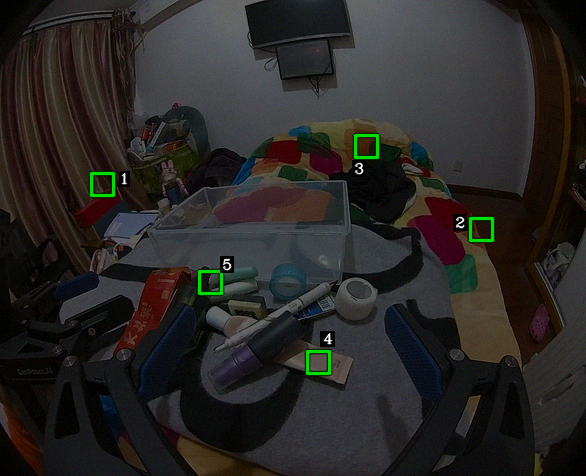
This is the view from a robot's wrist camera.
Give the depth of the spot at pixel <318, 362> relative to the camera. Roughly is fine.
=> 17 cm.
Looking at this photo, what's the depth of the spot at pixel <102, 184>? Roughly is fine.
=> 135 cm.
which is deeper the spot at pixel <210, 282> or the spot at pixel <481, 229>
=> The spot at pixel <481, 229>.
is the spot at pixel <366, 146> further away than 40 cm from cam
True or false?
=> True.
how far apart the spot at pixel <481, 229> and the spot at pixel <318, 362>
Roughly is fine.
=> 167 cm.
